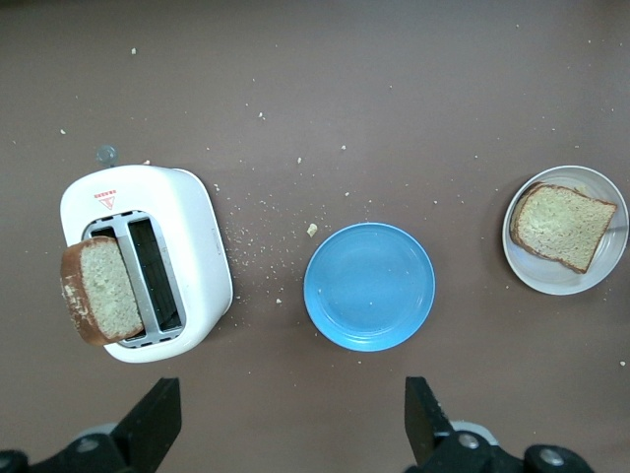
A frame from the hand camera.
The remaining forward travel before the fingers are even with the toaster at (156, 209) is 9.9 in.
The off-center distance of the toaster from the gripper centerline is 6.5 in left.
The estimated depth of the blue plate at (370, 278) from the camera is 23.1 in.
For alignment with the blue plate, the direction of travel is right.
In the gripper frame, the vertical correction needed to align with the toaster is 2.9 in up.
